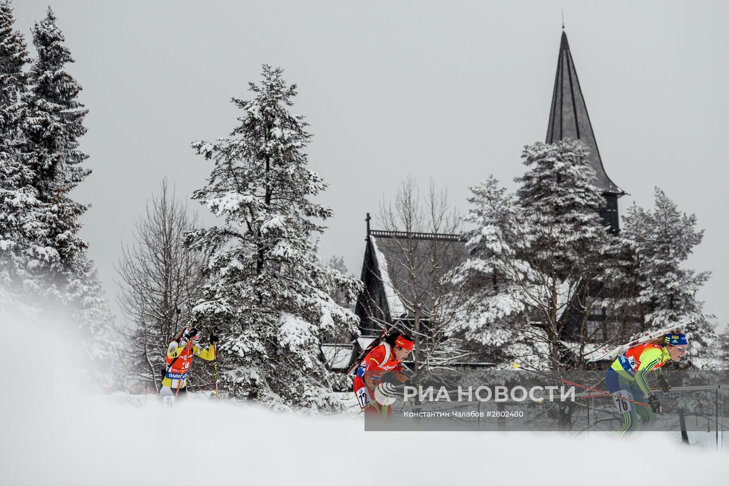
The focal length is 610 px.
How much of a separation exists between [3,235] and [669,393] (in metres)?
21.3

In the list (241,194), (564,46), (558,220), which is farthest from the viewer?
(564,46)

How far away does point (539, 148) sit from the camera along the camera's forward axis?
30906 millimetres

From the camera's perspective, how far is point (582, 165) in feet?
102

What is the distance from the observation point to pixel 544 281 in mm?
21625

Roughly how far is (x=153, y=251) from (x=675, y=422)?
19.3 metres

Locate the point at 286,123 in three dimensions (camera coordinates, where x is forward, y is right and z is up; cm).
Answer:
(1936, -248, 378)

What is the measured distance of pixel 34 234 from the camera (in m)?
21.5

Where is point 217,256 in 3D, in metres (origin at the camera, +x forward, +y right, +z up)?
(17.83, -4.27, -0.40)

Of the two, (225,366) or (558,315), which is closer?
(225,366)

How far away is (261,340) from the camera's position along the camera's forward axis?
56.1 ft

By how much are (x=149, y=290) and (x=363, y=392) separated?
1506cm

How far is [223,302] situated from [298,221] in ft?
11.5

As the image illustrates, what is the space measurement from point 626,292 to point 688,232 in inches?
316

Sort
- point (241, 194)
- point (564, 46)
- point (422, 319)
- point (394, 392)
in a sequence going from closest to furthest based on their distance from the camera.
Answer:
point (394, 392), point (241, 194), point (422, 319), point (564, 46)

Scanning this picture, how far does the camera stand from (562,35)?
50.6 m

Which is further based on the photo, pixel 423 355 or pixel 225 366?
pixel 423 355

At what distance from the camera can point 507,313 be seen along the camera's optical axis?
72.5ft

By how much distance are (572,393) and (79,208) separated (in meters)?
19.1

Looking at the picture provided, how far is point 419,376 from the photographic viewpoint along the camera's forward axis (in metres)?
20.2

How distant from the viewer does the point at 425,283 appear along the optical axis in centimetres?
3416

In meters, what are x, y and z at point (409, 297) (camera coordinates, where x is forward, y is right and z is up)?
(34.22, 2.49, -3.04)

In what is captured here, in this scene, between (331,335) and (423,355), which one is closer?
(331,335)
